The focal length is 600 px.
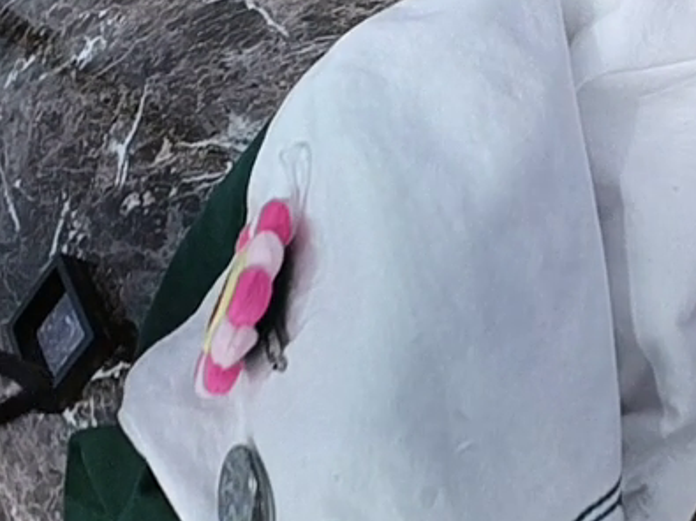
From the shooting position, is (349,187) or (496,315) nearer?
(496,315)

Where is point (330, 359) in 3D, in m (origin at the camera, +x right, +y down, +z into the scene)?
(-0.005, 0.027, 0.161)

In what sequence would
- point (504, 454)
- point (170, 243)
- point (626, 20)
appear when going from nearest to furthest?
point (504, 454) → point (626, 20) → point (170, 243)

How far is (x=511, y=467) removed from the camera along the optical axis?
138 millimetres

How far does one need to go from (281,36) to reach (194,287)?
15.6 cm

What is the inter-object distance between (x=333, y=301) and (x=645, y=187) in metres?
0.112

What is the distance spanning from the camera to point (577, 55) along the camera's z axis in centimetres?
20.8

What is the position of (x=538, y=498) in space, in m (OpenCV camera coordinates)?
(0.046, 0.059, 0.135)

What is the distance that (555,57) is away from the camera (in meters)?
0.185

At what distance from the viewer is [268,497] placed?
164 mm

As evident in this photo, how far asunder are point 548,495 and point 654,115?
0.463 feet

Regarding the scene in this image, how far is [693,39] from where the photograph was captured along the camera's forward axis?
7.72 inches

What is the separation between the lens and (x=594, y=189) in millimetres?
191

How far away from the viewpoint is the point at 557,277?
161 millimetres

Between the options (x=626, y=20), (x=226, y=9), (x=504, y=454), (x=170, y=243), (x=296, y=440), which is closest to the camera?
(x=504, y=454)

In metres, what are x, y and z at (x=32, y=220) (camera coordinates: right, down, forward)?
(-0.225, -0.030, 0.391)

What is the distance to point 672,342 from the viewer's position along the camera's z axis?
0.165 metres

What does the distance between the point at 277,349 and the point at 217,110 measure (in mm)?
194

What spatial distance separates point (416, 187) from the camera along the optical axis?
167 mm

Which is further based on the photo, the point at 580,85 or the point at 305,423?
the point at 580,85

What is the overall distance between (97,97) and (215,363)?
11.53 inches

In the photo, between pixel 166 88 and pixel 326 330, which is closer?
pixel 326 330

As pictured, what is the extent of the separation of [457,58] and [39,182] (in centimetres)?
33.8
